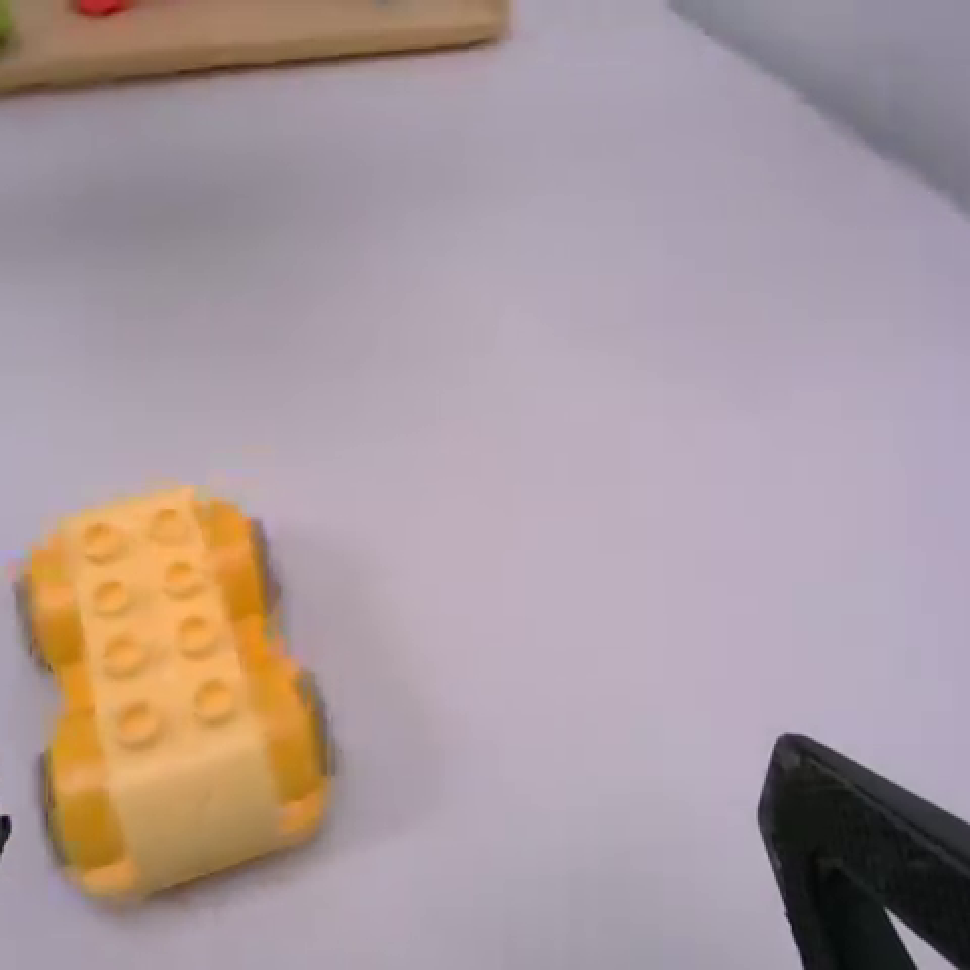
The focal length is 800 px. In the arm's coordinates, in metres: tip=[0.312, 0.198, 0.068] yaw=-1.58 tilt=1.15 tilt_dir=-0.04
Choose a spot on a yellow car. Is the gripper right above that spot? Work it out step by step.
Yellow car: pixel (190, 756)
Where the gripper would land: (349, 952)
Gap right in the picture ~ -0.034 m
Gap up in the picture ~ 0.030 m
Picture right, in the arm's axes = (cos(yaw), sin(yaw)) = (cos(-1.58), sin(-1.58)) = (-0.009, -1.000)
Picture up, in the arm's axes = (-sin(yaw), cos(yaw)) = (1.000, -0.009)
Move = gap right * picture right + gap up * picture up = -0.034 * (-0.009, -1.000) + 0.030 * (1.000, -0.009) = (0.030, 0.034) m
Goal = tip + move = (0.312, 0.198) + (0.030, 0.034) = (0.342, 0.232) m
Length of the move = sqrt(0.030**2 + 0.034**2) = 0.045 m
Lined up (within 0.02 m)? 0.045 >= 0.02, so no
